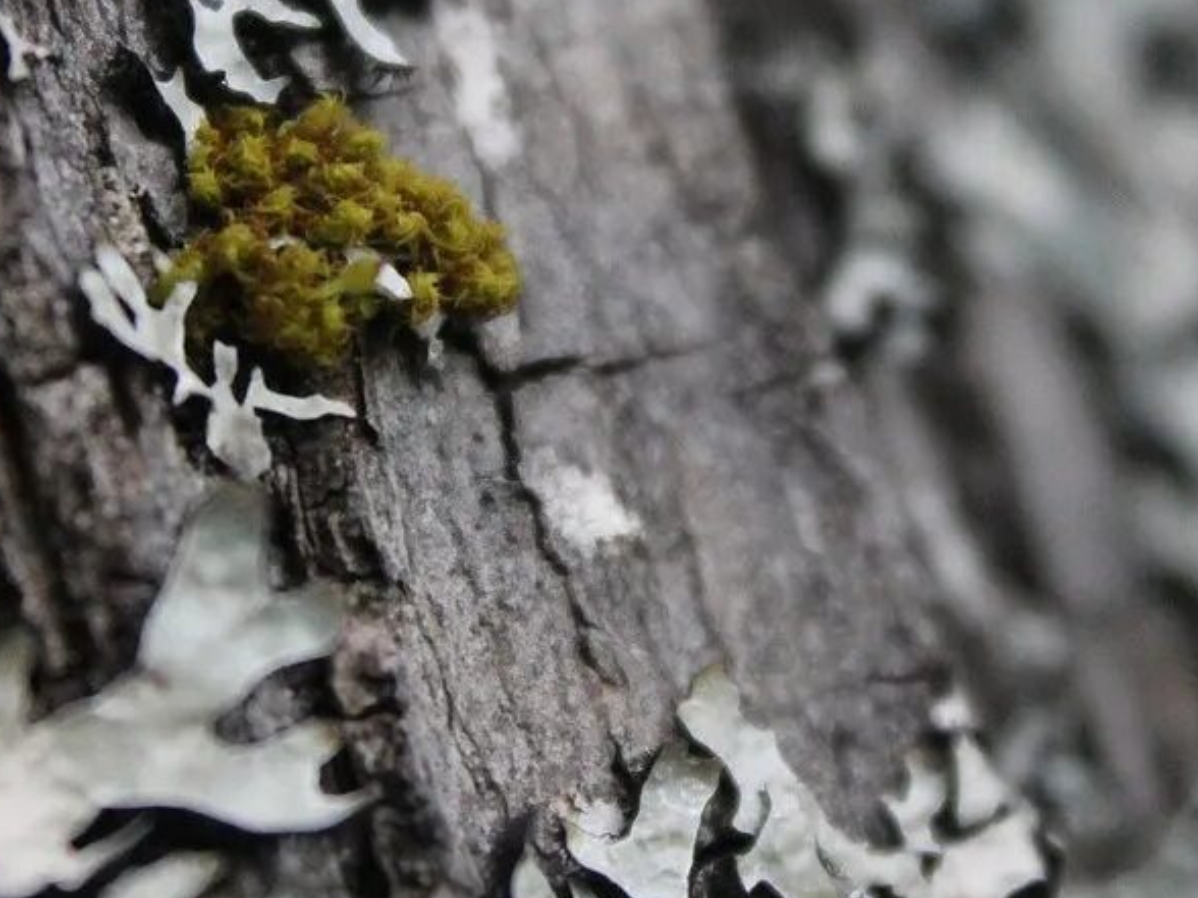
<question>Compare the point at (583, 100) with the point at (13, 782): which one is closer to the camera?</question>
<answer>The point at (13, 782) sits closer.</answer>
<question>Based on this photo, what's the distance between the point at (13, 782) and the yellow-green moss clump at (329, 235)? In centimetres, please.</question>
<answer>It comes to 2.6 centimeters.</answer>
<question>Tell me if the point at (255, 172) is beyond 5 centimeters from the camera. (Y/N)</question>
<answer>Y</answer>
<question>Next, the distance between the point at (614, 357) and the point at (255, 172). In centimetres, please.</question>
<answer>It comes to 2.0 centimeters.</answer>
